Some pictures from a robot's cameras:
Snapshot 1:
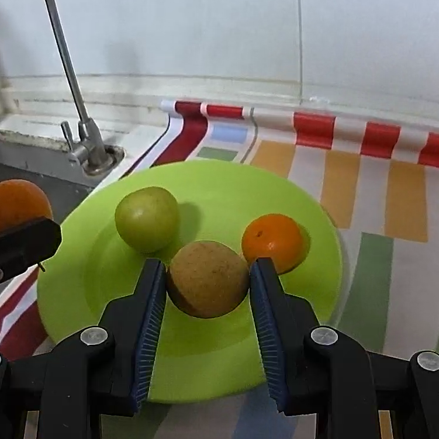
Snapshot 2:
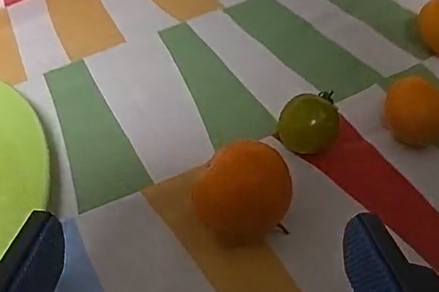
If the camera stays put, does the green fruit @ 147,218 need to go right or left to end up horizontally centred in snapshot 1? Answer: right
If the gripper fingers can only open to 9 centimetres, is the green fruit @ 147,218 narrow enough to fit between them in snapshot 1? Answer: yes
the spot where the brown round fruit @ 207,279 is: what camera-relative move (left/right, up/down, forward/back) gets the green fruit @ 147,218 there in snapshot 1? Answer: 4.2 centimetres to the right; 0.1 centimetres down; 14.2 centimetres back
